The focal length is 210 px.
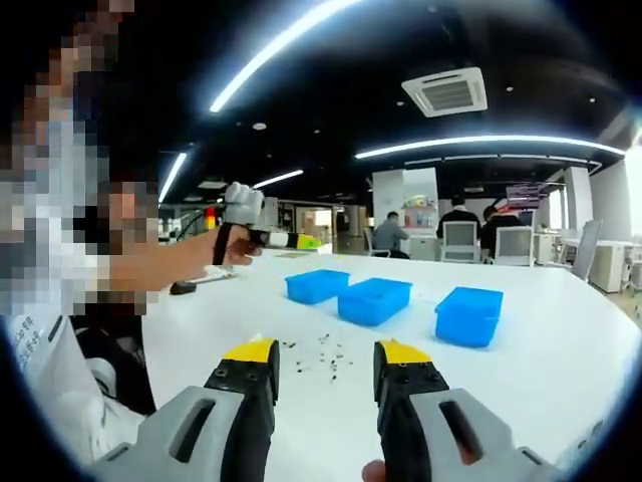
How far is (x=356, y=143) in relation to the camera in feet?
12.376

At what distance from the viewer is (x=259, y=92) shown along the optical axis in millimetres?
2146

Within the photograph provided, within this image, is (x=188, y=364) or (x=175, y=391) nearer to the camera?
(x=175, y=391)

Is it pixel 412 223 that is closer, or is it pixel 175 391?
pixel 175 391

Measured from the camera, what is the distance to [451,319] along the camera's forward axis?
29.9 centimetres

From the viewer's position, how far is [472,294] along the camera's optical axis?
394 mm

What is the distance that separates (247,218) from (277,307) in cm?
25.7

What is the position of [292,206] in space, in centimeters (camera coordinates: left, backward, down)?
(78.9, -494.0, -85.5)

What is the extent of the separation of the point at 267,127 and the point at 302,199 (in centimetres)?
214.2

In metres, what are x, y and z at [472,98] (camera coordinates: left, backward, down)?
(-1.763, -1.627, -1.719)

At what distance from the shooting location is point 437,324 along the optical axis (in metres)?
0.321

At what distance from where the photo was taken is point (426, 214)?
3754mm

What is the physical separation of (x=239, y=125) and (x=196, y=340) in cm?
354.0

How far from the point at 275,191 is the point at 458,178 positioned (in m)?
4.708

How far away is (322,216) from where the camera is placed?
4.851m

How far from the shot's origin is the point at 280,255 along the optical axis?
1441 millimetres

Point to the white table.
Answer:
(562, 351)

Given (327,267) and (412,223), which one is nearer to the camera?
(327,267)
